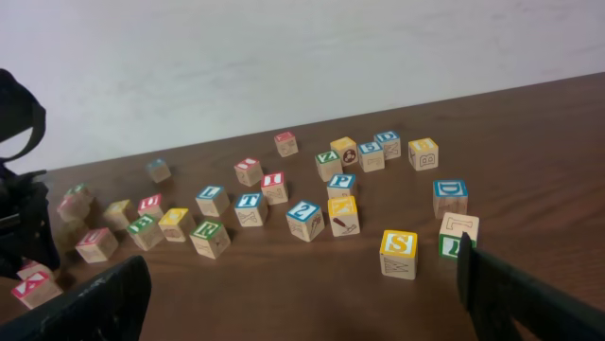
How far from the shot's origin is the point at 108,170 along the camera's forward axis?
0.646 meters

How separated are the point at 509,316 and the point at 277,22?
0.549 meters

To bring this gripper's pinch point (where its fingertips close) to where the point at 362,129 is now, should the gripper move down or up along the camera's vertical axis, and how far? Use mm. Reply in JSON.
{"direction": "up", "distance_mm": 107}

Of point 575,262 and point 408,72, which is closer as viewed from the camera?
point 575,262

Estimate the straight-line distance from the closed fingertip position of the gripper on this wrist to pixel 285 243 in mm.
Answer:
261

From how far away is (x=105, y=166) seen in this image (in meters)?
0.665

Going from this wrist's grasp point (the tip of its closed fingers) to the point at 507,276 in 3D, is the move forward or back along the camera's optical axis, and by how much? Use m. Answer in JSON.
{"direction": "back", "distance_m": 0.019}

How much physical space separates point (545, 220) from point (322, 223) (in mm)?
224

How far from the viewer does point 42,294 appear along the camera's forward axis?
33.4 cm

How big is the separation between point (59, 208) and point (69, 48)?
0.311m

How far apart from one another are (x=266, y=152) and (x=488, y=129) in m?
0.361

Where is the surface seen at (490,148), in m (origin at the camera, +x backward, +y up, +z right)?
(-0.425, 0.029, 0.266)

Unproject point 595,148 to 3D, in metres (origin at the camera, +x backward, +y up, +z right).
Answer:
(-0.378, 0.026, 0.368)

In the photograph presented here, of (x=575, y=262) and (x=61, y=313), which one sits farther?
(x=575, y=262)

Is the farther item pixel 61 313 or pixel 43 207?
pixel 43 207

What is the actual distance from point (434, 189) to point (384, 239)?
8.8cm

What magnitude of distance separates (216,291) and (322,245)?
120 millimetres

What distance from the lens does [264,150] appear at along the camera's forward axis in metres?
0.568

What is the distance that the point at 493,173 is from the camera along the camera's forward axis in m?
0.376

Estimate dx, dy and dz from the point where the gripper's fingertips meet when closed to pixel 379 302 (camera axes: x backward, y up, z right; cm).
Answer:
(-17.0, -8.1, 6.9)

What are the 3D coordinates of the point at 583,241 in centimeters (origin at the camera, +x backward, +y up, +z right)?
(-27.3, -6.4, 25.6)

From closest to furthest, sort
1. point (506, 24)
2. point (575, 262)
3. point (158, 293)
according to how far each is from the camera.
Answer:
point (575, 262)
point (158, 293)
point (506, 24)

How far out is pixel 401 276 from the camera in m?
0.278

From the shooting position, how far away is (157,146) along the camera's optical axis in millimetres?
672

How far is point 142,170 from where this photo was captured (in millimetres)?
603

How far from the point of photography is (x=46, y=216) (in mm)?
343

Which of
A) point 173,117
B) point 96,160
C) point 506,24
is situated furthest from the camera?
point 96,160
